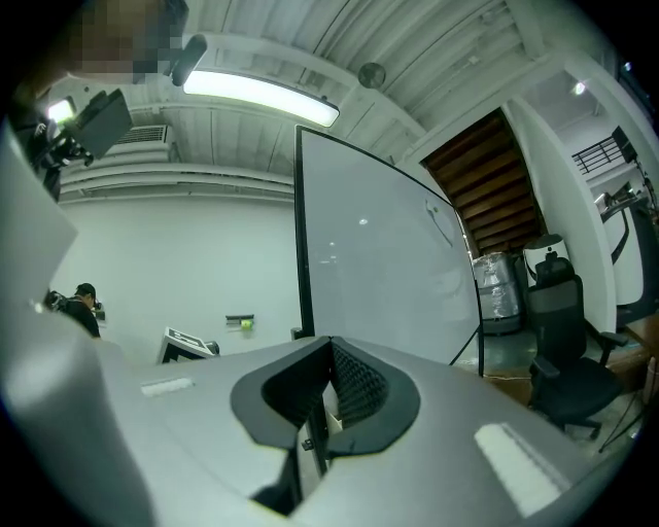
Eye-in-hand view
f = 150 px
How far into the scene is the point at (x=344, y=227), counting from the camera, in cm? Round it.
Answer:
37cm
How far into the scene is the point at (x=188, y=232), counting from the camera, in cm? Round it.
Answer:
143cm
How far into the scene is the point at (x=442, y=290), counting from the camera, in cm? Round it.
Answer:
55cm
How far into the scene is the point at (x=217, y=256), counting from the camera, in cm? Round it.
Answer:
155cm
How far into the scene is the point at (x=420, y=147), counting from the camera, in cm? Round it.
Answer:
133cm
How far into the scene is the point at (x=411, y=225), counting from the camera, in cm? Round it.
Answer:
54cm
